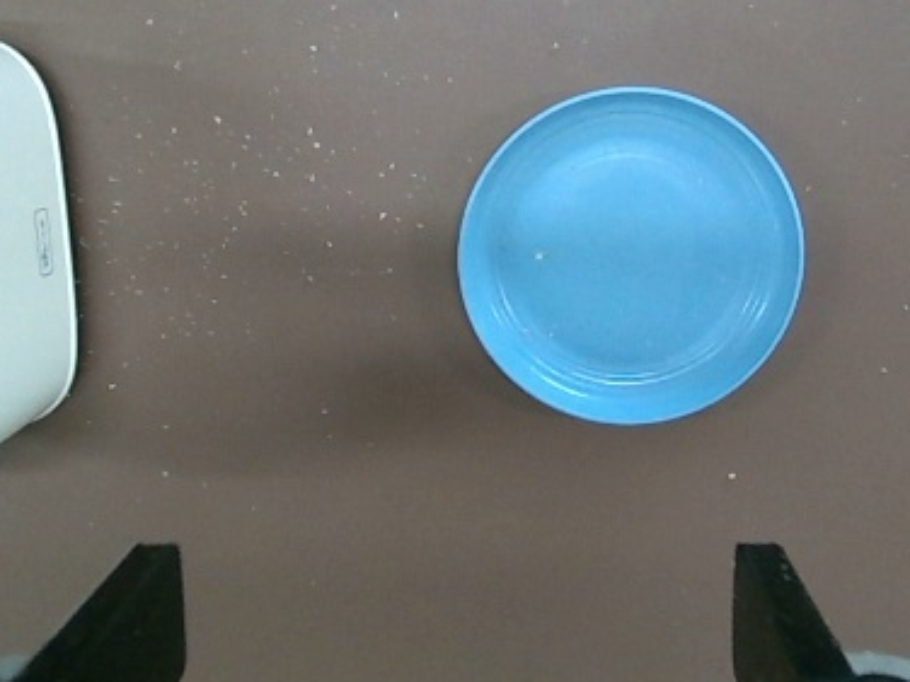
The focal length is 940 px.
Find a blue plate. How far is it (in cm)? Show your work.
Location: (635, 230)
Opposite edges: (458, 255), (802, 255)
Size in pixels = 802 − 458 = 344 px
True size ≈ 19.8 cm
Depth = focal length × true size ÷ size in pixels = 940 × 19.8 ÷ 344 = 54.1 cm
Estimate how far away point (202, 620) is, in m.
0.599
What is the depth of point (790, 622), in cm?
12.2
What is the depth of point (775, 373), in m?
0.574
